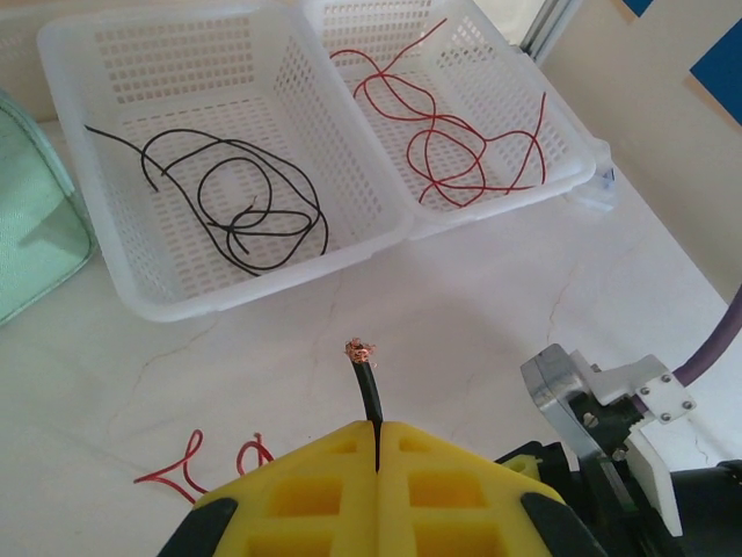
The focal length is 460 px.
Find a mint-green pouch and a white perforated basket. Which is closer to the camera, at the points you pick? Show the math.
Mint-green pouch: pixel (48, 243), depth ≈ 37.6 cm
White perforated basket: pixel (233, 70), depth ≈ 56.2 cm
Compare the depths: 37.6 < 56.2
Answer: mint-green pouch
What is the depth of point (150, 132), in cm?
52.3
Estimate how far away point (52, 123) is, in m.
0.520
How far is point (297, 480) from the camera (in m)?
0.072
